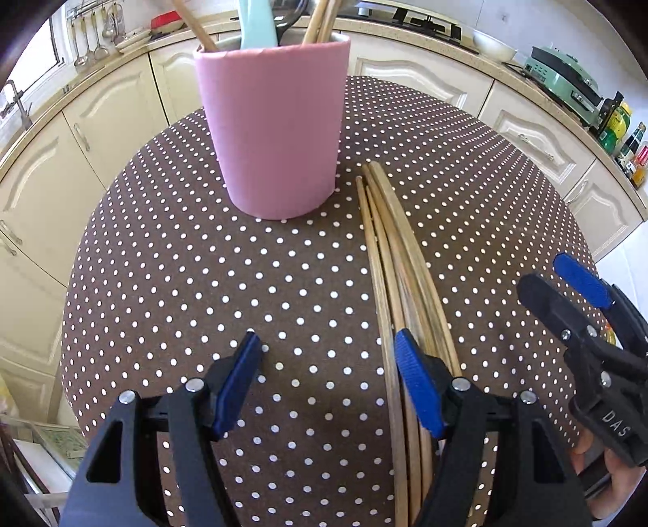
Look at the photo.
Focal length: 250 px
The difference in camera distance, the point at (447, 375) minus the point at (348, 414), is -0.025 metres.
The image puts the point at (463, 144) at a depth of 0.217 metres.
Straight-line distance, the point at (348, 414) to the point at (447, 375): 0.052 metres.
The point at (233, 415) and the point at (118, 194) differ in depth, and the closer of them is the point at (233, 415).
